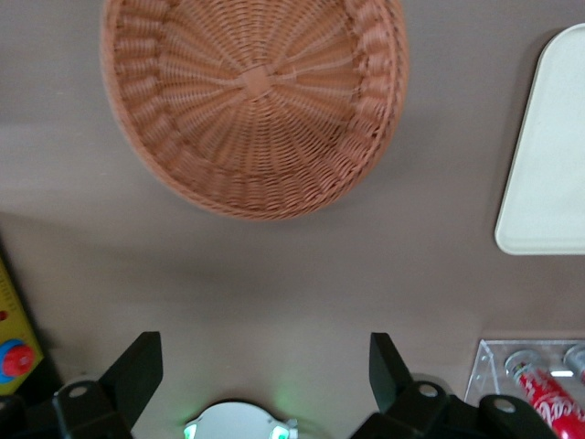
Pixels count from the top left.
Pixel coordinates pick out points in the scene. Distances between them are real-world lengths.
need distance point <302, 328> to point <46, 305> -> around 396 millimeters
Would you say point <302, 328> or point <72, 21> is farther from the camera? -> point <302, 328>
Checking: how far is point <46, 305> from my camera right now? -> around 543 millimeters
What distance separates point <178, 374> from the camera? -> around 599 millimeters
